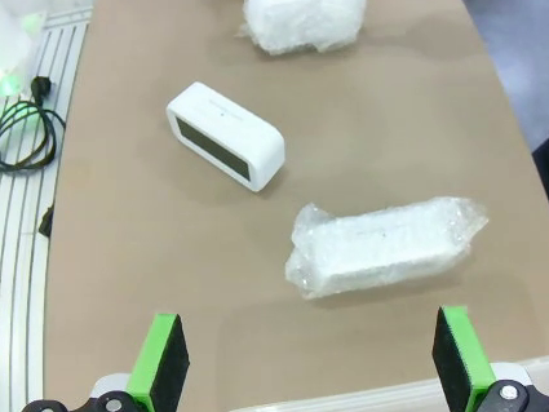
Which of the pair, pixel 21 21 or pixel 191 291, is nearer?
pixel 191 291

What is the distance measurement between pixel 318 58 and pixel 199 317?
1.218 ft

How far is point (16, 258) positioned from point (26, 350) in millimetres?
146

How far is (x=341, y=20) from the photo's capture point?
1.866ft

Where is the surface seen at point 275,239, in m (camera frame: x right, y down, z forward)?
(0.001, 0.036, 0.507)

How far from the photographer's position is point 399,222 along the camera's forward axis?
423mm

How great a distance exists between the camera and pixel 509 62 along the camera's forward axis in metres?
1.761

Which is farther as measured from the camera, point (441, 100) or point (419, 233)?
point (441, 100)

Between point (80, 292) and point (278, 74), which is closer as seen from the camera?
point (80, 292)

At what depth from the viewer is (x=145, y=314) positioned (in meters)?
0.478

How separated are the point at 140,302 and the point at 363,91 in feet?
1.232

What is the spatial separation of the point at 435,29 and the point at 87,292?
0.590m

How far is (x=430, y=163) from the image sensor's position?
1.764 ft

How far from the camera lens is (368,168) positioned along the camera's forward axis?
53.9 cm

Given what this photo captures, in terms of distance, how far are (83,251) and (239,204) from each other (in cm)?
19.0

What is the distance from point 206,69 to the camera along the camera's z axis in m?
0.620

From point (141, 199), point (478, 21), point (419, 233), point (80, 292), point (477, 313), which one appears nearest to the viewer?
point (419, 233)

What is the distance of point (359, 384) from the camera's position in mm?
435

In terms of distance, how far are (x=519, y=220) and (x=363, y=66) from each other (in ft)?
0.939

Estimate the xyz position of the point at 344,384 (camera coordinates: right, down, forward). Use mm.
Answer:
(66, 175, 436)

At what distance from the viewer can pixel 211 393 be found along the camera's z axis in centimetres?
43.9

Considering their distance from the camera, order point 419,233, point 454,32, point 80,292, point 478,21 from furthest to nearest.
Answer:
1. point 478,21
2. point 454,32
3. point 80,292
4. point 419,233

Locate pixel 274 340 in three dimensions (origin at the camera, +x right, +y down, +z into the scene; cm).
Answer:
(-0.1, 13.4, 46.0)
